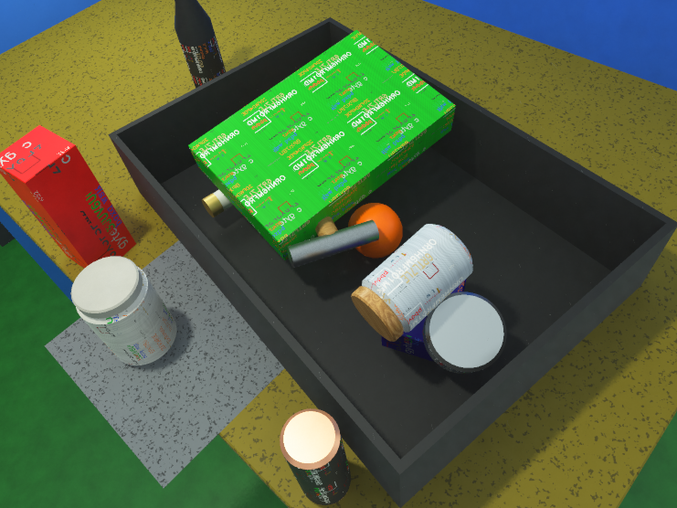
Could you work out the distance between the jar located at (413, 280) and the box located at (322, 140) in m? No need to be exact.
Around 0.24 m.

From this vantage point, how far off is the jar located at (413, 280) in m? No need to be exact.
Around 0.55 m.

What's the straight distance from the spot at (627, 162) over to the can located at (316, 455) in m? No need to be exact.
Around 0.64 m.

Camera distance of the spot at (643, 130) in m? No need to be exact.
Around 0.85 m.

